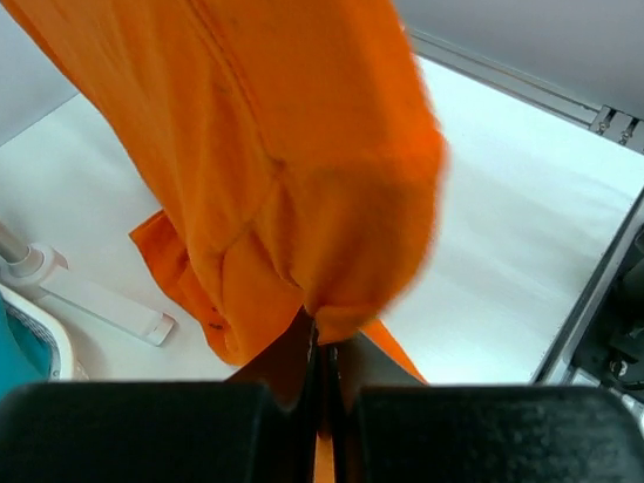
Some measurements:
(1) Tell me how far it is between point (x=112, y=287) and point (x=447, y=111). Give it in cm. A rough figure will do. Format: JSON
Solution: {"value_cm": 47}
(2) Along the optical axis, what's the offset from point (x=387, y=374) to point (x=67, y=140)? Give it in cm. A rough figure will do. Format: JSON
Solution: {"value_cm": 55}
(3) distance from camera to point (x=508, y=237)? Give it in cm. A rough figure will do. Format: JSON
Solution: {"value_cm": 50}
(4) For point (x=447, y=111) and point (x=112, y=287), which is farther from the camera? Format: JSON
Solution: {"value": "point (x=447, y=111)"}
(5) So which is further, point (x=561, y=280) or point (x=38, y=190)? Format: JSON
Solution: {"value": "point (x=38, y=190)"}
